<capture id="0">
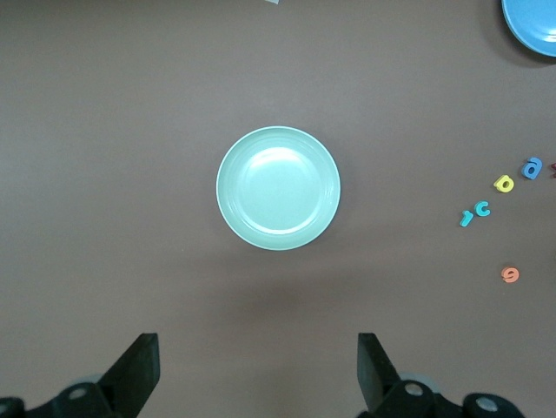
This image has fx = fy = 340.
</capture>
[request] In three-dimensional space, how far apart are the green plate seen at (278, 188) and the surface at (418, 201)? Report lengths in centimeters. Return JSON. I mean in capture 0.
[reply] {"answer_cm": 23.5}
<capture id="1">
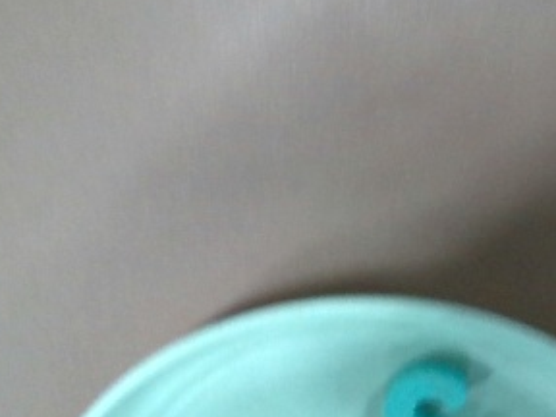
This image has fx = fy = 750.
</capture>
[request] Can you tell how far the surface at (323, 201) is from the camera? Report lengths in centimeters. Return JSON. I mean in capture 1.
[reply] {"answer_cm": 20.0}
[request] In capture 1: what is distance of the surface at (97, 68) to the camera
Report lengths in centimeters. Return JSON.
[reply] {"answer_cm": 20.4}
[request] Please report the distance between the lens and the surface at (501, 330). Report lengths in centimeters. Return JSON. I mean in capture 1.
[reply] {"answer_cm": 17.2}
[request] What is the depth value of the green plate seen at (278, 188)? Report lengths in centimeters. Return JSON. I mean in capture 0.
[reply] {"answer_cm": 55.7}
